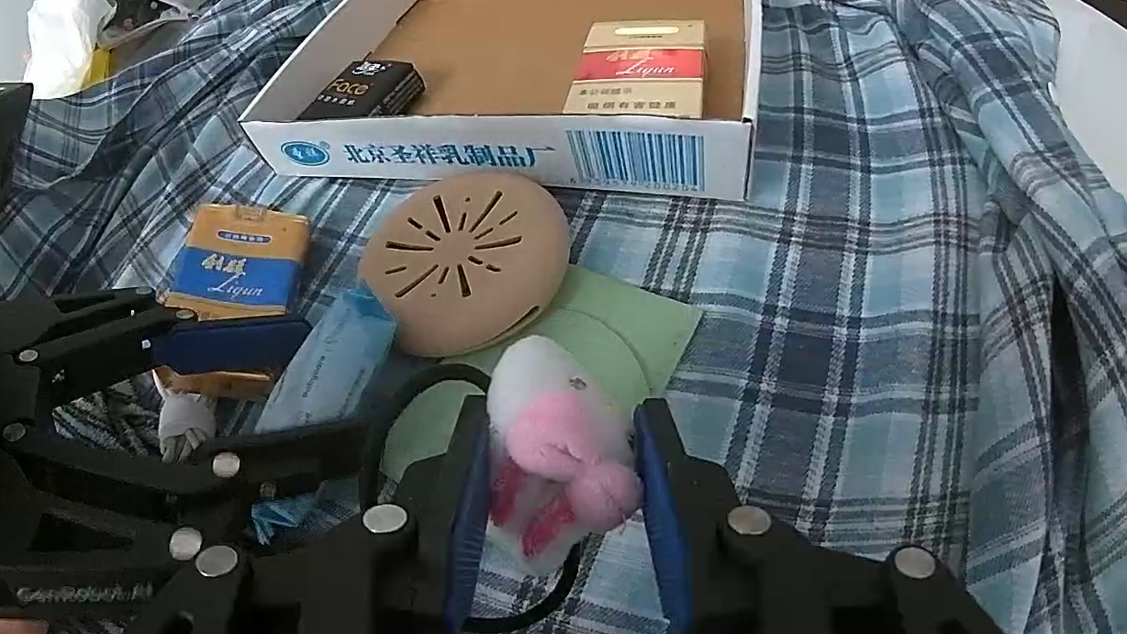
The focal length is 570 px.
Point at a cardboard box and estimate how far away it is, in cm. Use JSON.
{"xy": [491, 22], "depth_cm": 32.4}
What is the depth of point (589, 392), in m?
0.108
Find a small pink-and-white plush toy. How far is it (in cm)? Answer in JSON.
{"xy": [562, 469], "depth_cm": 9.6}
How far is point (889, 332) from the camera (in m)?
0.159
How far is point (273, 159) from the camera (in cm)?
26.4
